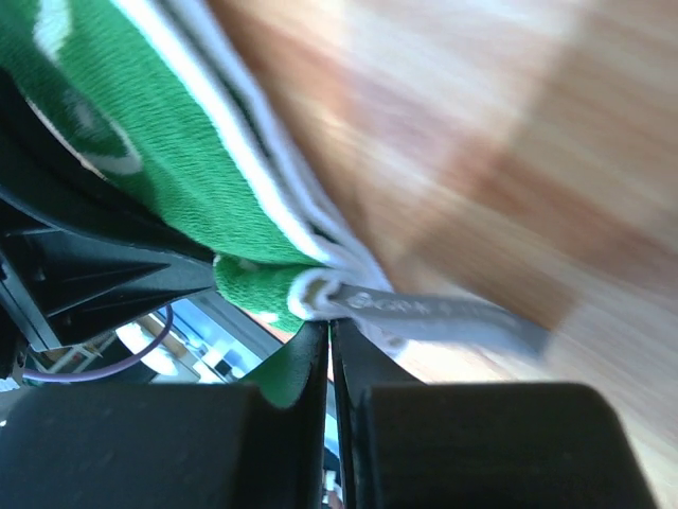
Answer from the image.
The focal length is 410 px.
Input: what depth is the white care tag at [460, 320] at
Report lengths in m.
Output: Maybe 0.107 m.
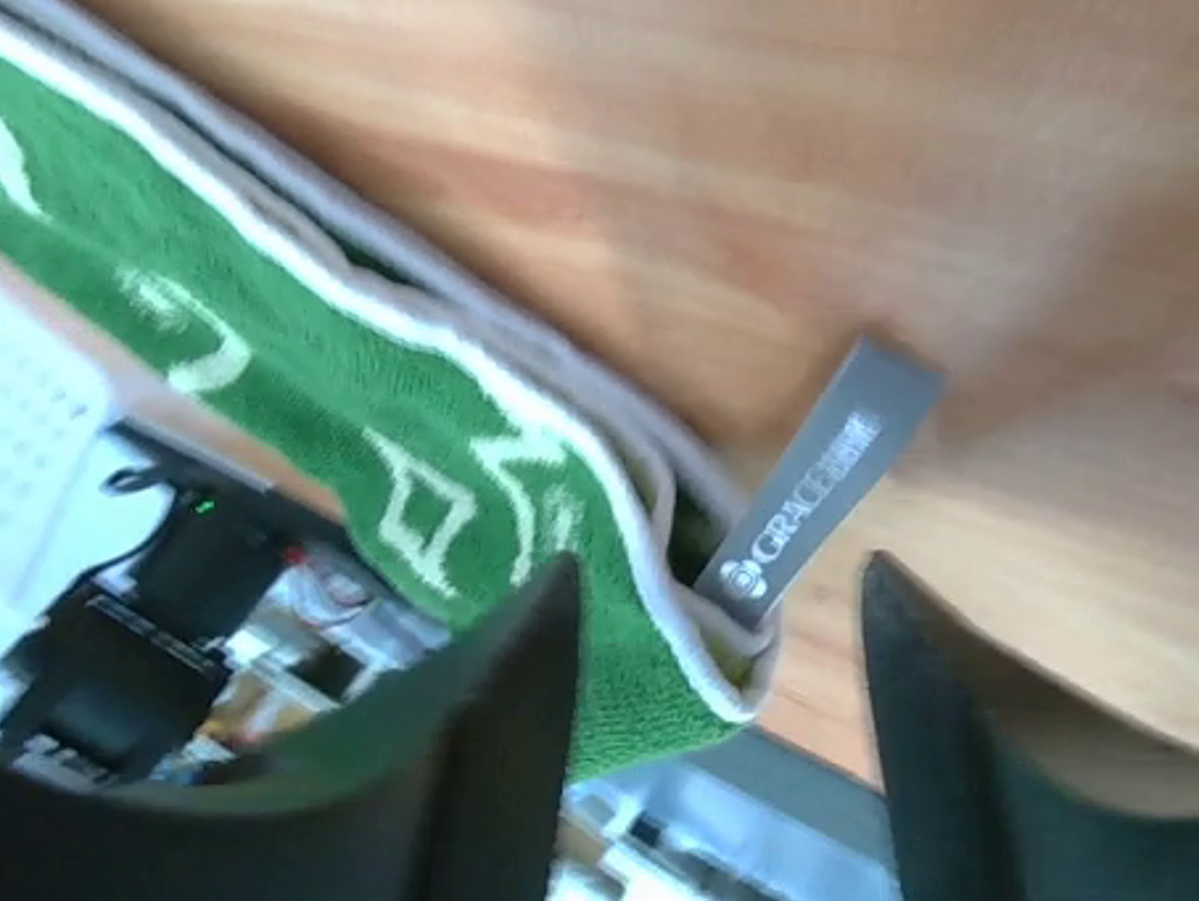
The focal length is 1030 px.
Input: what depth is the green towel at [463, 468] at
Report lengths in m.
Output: Maybe 0.216 m.
